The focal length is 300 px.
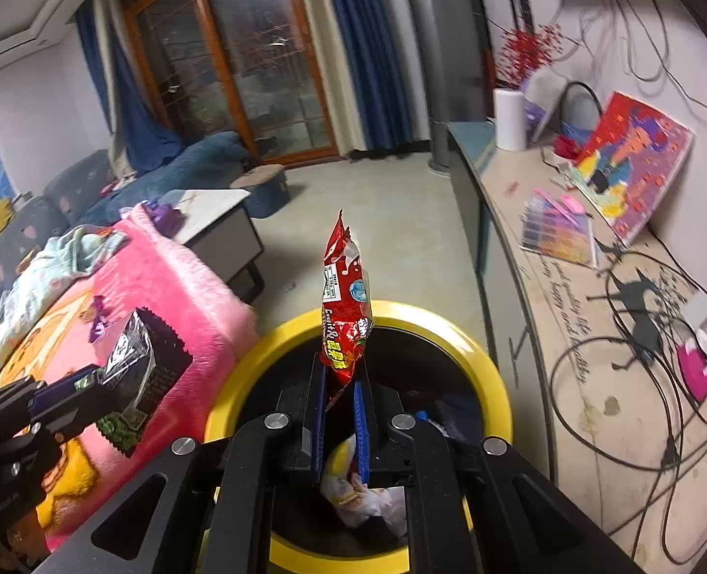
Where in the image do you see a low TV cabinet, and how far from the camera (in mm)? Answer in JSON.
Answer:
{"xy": [561, 311], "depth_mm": 346}

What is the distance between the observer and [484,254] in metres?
0.727

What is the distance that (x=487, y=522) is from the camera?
0.158 feet

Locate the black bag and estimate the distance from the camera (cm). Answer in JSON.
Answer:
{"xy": [137, 369], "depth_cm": 11.4}

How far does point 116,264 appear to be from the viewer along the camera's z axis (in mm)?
468

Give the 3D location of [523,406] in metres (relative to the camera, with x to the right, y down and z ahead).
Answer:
(0.264, 0.182, 0.382)

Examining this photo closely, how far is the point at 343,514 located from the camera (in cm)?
31.2

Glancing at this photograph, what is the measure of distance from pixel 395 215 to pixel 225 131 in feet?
6.249

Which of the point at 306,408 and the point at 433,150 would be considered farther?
the point at 433,150

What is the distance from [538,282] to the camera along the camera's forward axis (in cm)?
39.4

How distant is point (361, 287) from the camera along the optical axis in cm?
13.8

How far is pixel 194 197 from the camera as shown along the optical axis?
3.451 ft

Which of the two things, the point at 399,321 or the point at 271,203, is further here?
the point at 271,203

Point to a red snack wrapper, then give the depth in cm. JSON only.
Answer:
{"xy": [344, 306], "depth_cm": 13.2}

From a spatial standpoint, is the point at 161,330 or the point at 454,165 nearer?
the point at 161,330

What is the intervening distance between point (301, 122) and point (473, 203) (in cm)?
199.4

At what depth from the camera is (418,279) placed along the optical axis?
1.092m

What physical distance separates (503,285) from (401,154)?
1.793m

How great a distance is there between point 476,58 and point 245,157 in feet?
6.283

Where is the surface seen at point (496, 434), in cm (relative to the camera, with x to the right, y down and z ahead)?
(11.2, 11.3, 19.1)

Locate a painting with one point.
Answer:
(634, 165)
